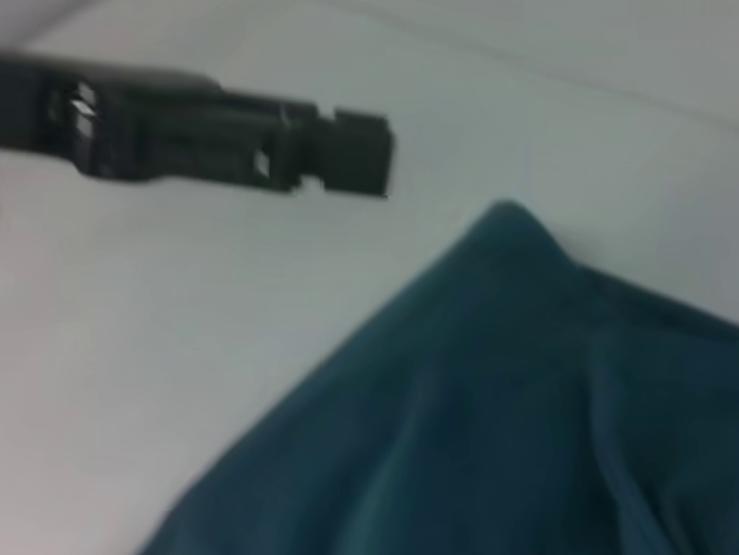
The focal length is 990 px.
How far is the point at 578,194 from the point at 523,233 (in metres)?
0.05

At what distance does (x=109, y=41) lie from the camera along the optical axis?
74.9 cm

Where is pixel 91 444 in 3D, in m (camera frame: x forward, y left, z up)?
(0.460, 0.124, -0.075)

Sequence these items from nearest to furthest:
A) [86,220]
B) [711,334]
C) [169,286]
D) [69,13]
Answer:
[711,334] < [169,286] < [86,220] < [69,13]

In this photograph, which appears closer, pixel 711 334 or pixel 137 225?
pixel 711 334

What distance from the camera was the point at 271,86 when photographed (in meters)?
0.64

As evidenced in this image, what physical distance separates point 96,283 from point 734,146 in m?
0.33

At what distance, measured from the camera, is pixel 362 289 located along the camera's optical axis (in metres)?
0.47

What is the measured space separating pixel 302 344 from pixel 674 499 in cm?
19.9

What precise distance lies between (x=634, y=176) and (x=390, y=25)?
0.23 meters

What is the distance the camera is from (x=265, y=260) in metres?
0.51

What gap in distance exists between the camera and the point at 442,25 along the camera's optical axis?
614mm

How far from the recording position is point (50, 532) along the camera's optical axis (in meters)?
0.43

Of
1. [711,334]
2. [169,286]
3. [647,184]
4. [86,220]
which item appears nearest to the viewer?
[711,334]

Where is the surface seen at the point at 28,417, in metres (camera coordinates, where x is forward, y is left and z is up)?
(0.486, 0.160, -0.066)

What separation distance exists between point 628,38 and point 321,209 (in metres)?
0.19

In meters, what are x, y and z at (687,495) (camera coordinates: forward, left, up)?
(0.305, -0.099, -0.068)

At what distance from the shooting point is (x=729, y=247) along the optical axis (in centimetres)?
41.4

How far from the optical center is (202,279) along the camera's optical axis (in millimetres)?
518

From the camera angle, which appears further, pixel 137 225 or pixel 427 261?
pixel 137 225

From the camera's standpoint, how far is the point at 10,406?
0.50m

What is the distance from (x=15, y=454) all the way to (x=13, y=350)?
0.236ft

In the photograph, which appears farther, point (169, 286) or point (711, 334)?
point (169, 286)
